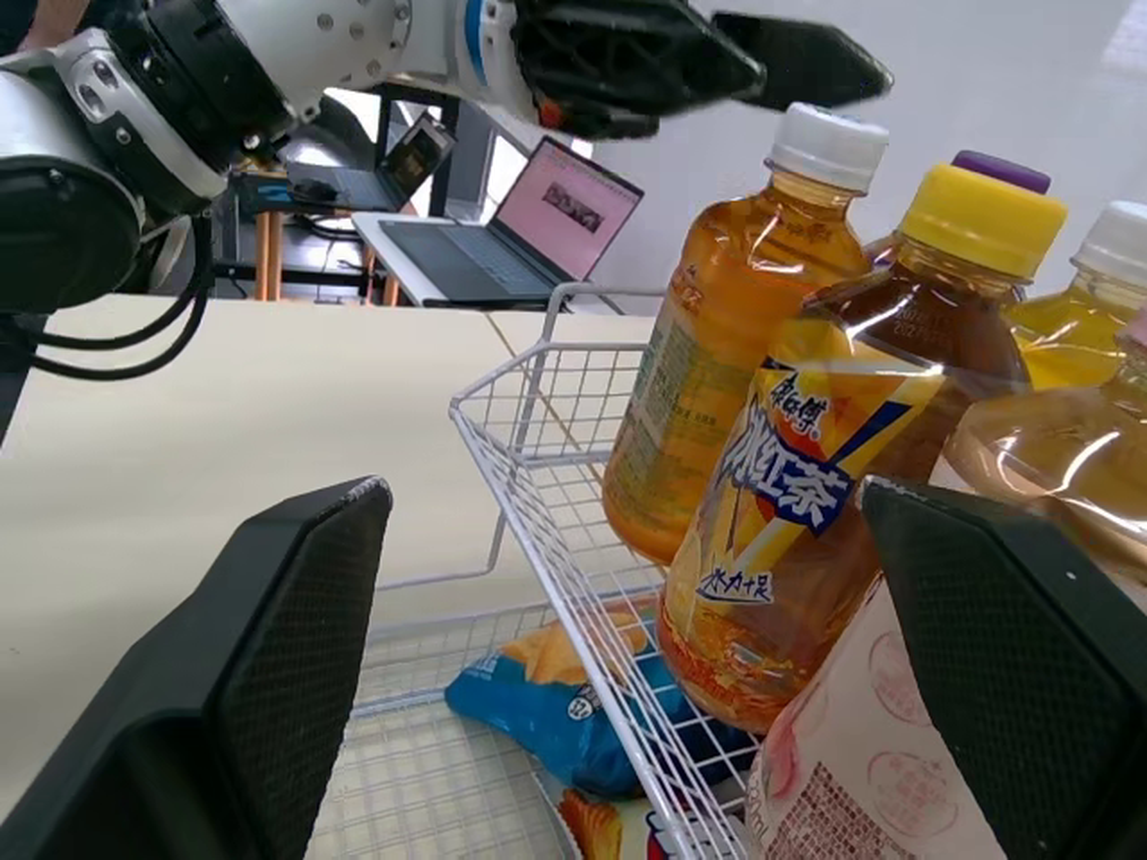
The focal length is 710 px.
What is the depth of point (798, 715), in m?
0.169
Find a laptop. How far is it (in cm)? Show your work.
Location: (567, 206)
Edge pixels: (430, 279), (622, 181)
Span in pixels = sqrt((622 - 430)^2 + (279 - 181)^2) = 216 px
True span: about 38.4 cm
Depth = focal length * true span / span in pixels = 710 * 38.4 / 216 = 126.2 cm
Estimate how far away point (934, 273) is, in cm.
16.1
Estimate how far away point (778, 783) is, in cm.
17.1
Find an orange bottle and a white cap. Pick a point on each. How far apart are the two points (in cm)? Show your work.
Orange bottle: pixel (758, 251), depth: about 20.7 cm
White cap: pixel (827, 147), depth: about 19.7 cm
Difference across the image: about 3.2 cm
Depth difference = 20.7 - 19.7 = 1.0 cm
Total distance = sqrt(difference across the image^2 + depth difference^2) = sqrt(3.2^2 + 1.0^2) = 3.4 cm
